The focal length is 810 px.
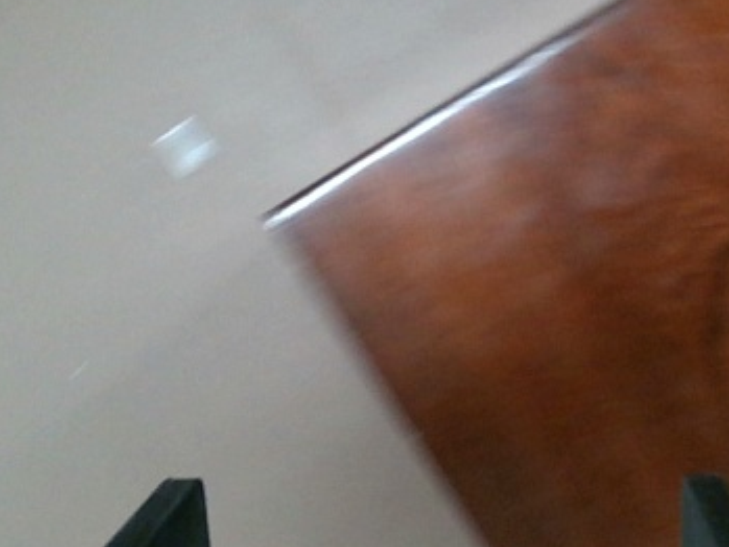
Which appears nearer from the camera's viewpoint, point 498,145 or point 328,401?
point 498,145

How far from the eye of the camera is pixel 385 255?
13.14 inches

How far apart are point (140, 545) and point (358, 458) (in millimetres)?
431

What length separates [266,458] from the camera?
560 mm

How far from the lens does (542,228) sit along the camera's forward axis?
12.95 inches

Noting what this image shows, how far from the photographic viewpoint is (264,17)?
52.9 cm

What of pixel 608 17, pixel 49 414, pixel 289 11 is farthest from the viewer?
pixel 49 414

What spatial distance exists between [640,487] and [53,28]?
1.473ft

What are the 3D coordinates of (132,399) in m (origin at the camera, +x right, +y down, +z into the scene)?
(-0.152, 0.083, 0.560)

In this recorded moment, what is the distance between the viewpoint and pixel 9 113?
1.786ft

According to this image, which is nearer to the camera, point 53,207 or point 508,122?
point 508,122

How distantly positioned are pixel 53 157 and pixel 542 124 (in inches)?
13.84

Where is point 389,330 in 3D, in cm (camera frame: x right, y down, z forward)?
(1.1, 2.3, 33.7)

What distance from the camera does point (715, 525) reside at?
0.414 feet

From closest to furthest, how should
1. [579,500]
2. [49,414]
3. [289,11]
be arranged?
[579,500] < [289,11] < [49,414]

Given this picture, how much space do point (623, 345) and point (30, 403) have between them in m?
0.406

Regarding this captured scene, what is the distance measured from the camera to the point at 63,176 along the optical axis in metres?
0.547

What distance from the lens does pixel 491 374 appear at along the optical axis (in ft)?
1.104

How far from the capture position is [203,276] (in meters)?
0.549

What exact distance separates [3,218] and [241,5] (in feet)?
0.681

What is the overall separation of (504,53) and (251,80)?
166 mm

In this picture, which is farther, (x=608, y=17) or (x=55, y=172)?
(x=55, y=172)

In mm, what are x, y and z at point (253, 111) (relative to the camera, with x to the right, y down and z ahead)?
(-71, -106, 536)
